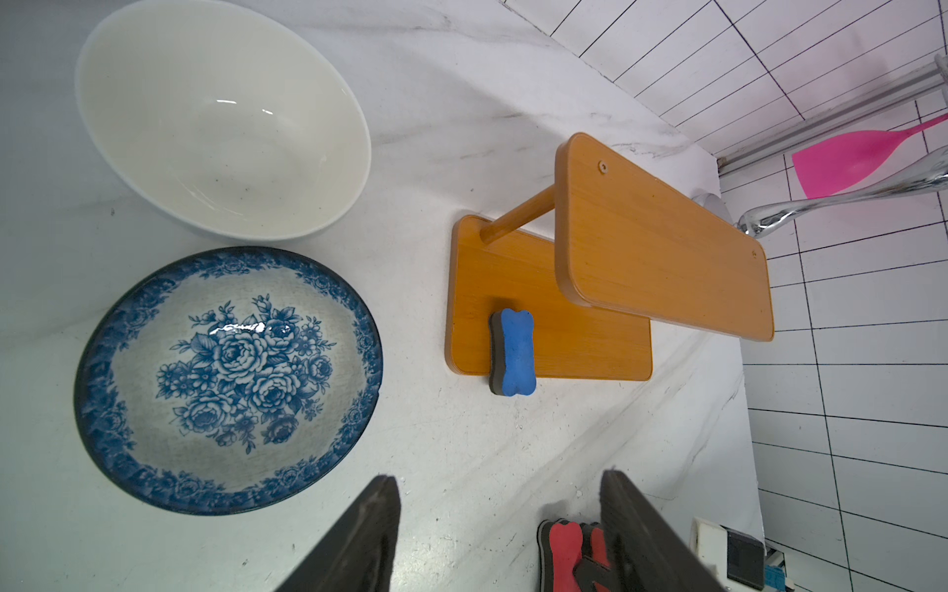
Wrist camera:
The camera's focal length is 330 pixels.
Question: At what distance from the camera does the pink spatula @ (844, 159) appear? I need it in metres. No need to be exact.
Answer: 0.50 m.

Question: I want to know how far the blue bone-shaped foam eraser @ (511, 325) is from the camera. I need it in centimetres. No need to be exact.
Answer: 29 cm.

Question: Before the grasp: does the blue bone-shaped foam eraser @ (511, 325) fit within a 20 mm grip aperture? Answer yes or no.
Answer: No.

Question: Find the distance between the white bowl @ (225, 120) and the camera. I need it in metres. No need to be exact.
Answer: 0.21 m.

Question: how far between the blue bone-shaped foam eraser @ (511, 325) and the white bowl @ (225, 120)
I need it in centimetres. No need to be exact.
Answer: 24 cm.

